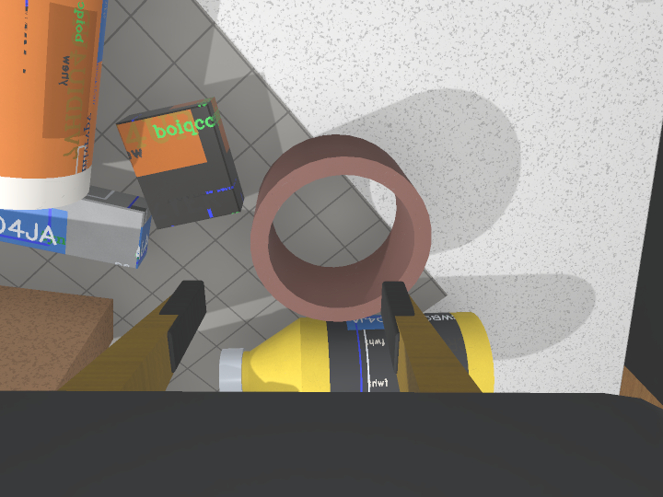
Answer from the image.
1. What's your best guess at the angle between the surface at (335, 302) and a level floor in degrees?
90°.
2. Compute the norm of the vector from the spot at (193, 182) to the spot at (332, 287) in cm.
9.9 cm.
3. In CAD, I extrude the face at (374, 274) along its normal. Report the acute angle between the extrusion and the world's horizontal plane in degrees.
0°.
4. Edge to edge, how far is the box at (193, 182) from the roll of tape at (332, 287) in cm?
0.7 cm.
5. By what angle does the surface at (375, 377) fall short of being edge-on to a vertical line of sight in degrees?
60°.
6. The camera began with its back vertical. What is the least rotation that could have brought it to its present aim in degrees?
64°.
